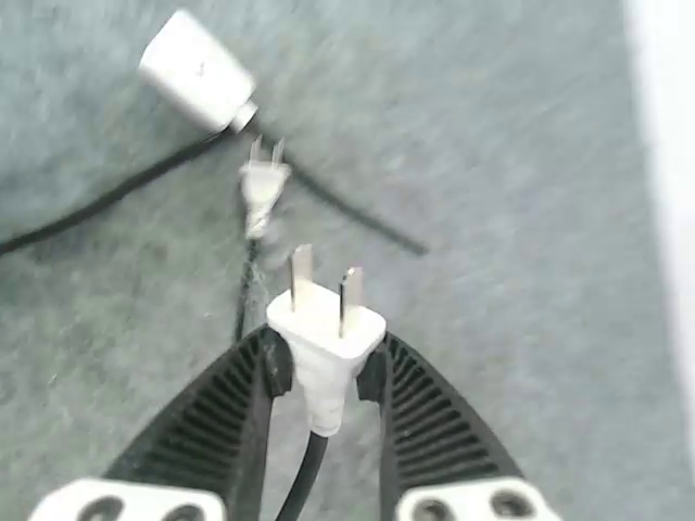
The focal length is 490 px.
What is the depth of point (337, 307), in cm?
13.0
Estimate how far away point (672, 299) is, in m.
0.425
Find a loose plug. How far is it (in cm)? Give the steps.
Position in the image: (262, 188)
Opposite edges: (241, 179), (280, 196)
Size in pixels = sqrt((280 - 241)^2 + (196 - 179)^2) = 43 px
True size ≈ 2.4 cm
Distance from the camera = focal length * true size / size in pixels = 490 * 2.4 / 43 = 27.3 cm
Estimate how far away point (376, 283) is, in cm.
31.2
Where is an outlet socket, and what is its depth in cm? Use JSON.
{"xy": [197, 66], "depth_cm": 24.8}
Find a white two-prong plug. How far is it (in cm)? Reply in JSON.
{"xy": [327, 332], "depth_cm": 12.3}
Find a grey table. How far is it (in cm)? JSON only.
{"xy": [521, 164], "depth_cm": 36.0}
